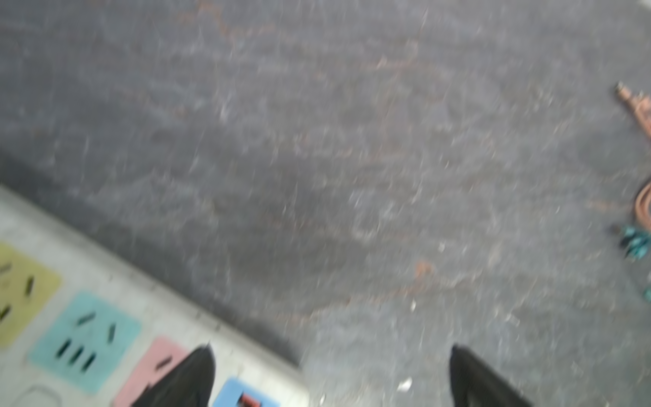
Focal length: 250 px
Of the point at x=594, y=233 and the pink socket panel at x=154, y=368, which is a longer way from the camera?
the point at x=594, y=233
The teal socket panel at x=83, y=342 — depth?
~12.5 cm
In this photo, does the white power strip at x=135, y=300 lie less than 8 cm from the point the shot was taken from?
nope
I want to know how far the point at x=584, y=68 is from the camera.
~31.2 cm
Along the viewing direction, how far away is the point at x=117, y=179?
~16.6 cm
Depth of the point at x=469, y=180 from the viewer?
~23.6 cm
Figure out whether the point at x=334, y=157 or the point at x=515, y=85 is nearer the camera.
the point at x=334, y=157
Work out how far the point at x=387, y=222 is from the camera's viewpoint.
~20.7 cm
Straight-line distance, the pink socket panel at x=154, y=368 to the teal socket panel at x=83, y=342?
~3.4 cm
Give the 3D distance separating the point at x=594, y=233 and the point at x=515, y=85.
~17.2 cm
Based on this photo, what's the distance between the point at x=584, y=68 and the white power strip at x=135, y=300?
~49.9 cm
